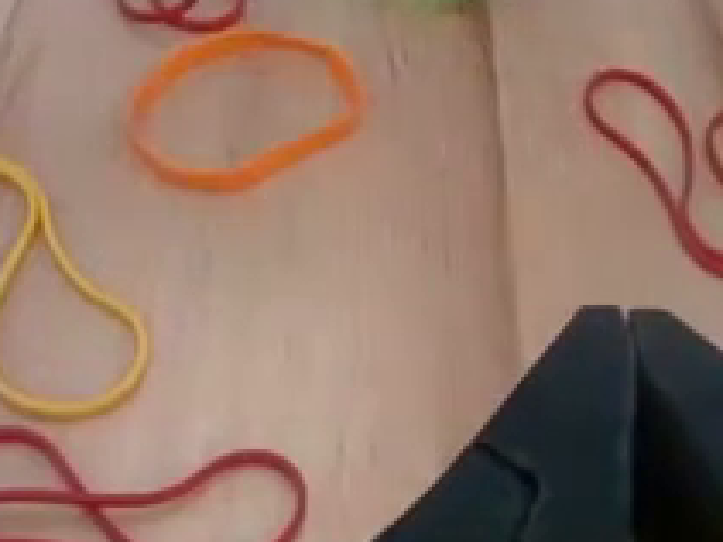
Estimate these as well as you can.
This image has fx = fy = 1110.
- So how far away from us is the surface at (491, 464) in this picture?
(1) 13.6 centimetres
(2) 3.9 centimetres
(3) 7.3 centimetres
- 3
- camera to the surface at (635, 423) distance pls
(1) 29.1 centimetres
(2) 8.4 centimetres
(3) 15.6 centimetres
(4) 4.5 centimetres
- 2
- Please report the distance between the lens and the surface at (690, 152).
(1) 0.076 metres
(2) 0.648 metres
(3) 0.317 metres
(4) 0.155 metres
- 3
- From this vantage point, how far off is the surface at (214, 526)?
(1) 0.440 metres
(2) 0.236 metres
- 2
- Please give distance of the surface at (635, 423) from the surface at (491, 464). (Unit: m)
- 0.017 metres
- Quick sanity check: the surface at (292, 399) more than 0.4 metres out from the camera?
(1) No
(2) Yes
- 1
